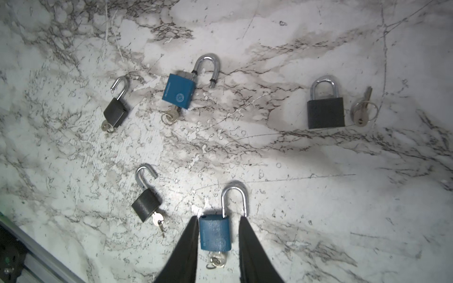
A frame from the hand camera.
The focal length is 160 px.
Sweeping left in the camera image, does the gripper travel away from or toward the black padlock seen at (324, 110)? Away from
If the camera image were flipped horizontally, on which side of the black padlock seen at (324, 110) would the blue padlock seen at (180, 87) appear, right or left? Right
